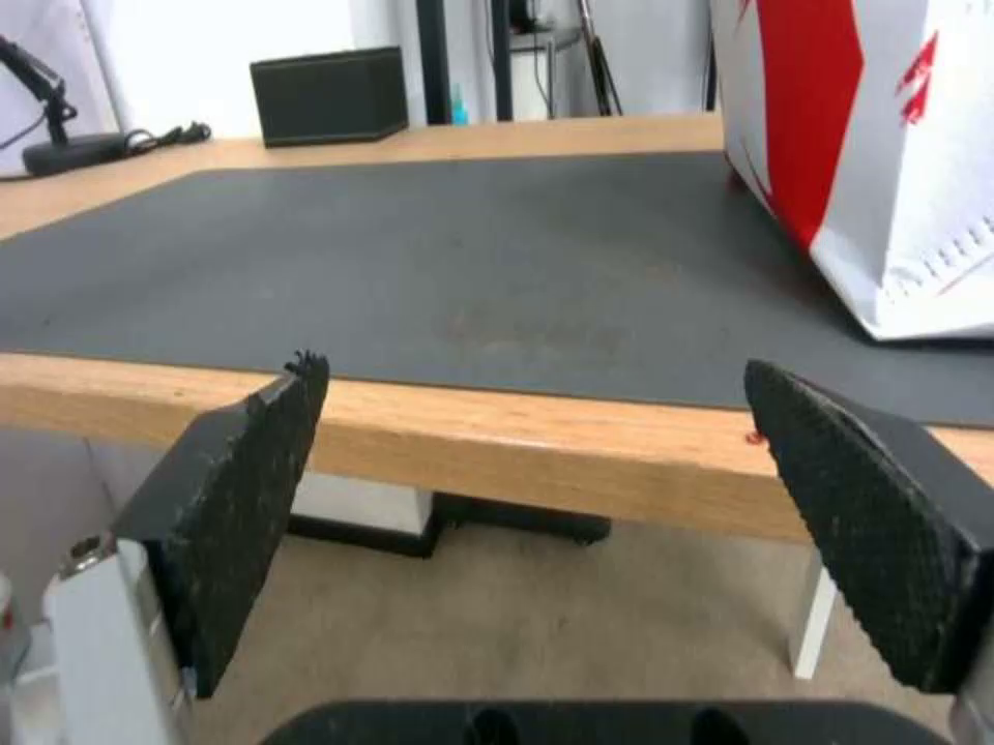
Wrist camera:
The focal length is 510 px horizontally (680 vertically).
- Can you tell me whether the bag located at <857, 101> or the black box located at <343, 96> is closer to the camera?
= bag
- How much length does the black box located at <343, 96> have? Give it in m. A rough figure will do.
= 0.23
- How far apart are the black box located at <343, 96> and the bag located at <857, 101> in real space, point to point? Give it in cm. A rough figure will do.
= 69
